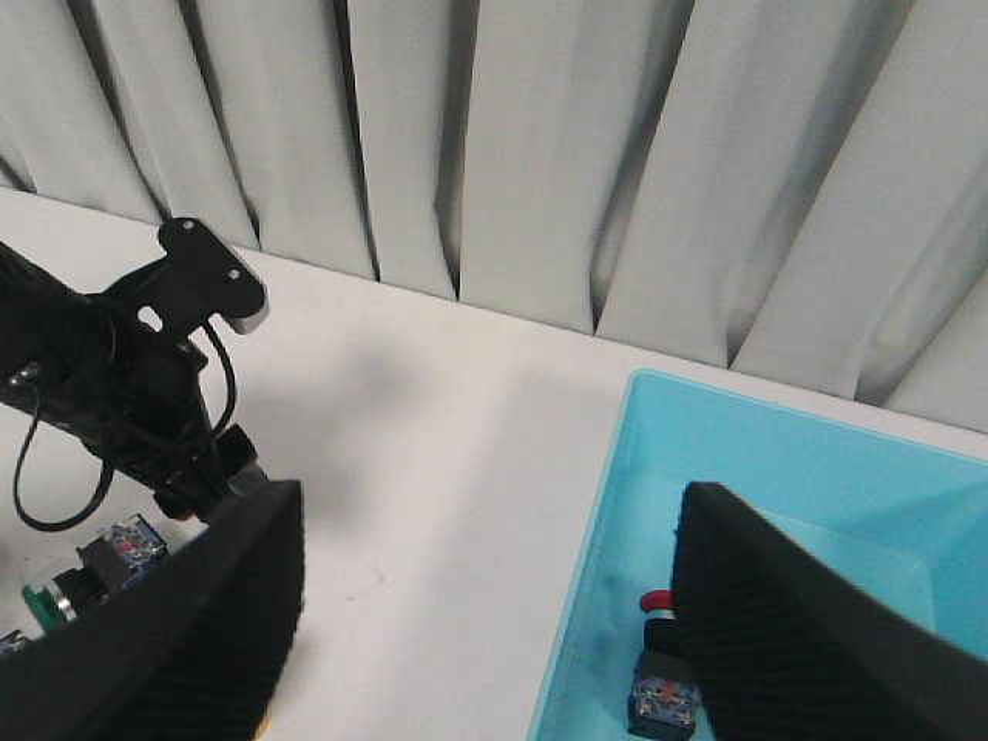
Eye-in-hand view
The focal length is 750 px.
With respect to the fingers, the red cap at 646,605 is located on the right.
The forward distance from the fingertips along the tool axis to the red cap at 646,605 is 27.7 cm.
